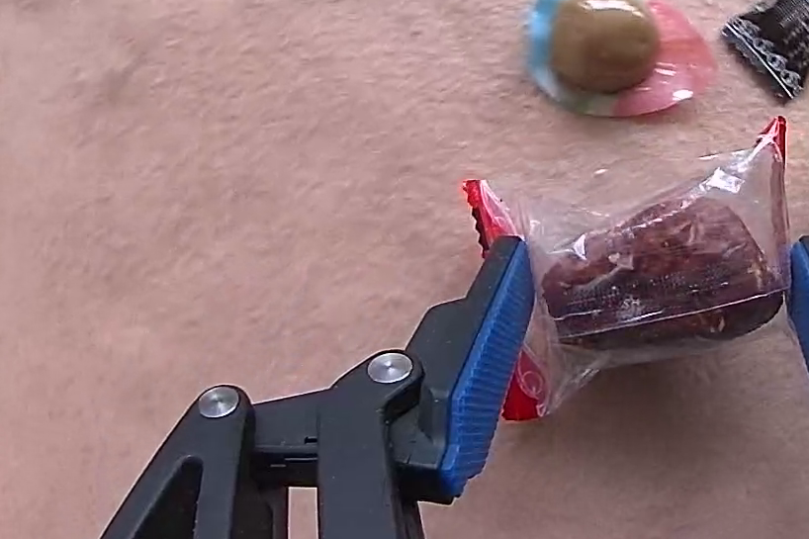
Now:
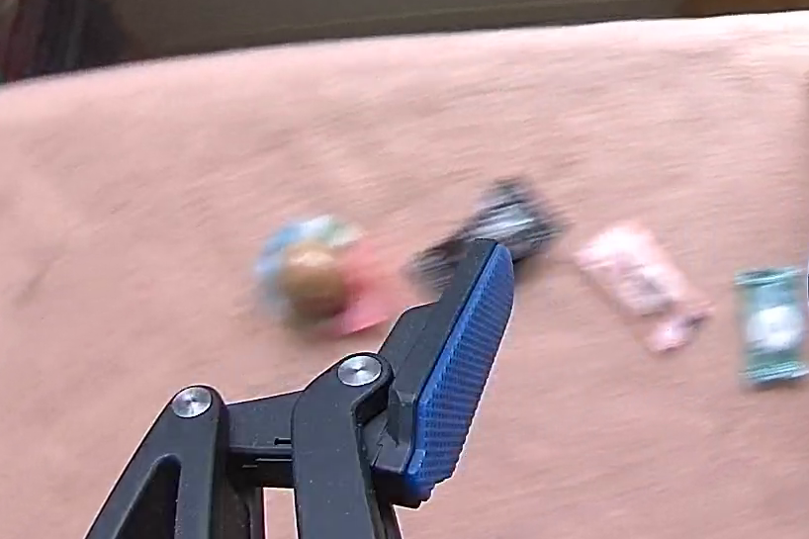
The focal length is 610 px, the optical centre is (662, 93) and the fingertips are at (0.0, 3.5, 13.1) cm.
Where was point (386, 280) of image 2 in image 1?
[699, 48]
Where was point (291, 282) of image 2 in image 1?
[593, 34]
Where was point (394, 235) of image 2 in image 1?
out of view
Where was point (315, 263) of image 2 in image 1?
[624, 10]
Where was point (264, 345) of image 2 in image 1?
[521, 135]
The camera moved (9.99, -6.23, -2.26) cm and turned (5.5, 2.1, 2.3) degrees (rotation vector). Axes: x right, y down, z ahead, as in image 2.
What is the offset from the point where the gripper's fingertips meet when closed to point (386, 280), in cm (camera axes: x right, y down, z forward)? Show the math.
In image 1: (699, 48)
Lens distortion: too large to triangulate
Depth by eye ≈ 19.3 cm
Right of the camera ≈ -9.8 cm
Down from the camera ≈ 6.6 cm
Offset = (right, down, depth) - fingertips = (-9.8, 6.6, 19.3) - (0.0, 3.5, 13.1) = (-9.8, 3.1, 6.2) cm
Between the fingers? no
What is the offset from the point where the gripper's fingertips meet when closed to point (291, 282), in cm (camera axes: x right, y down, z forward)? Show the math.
In image 1: (593, 34)
Lens distortion: too large to triangulate
Depth by eye ≈ 16.8 cm
Right of the camera ≈ -12.3 cm
Down from the camera ≈ 6.3 cm
Offset = (right, down, depth) - fingertips = (-12.3, 6.3, 16.8) - (0.0, 3.5, 13.1) = (-12.3, 2.8, 3.7) cm
Between the fingers? no
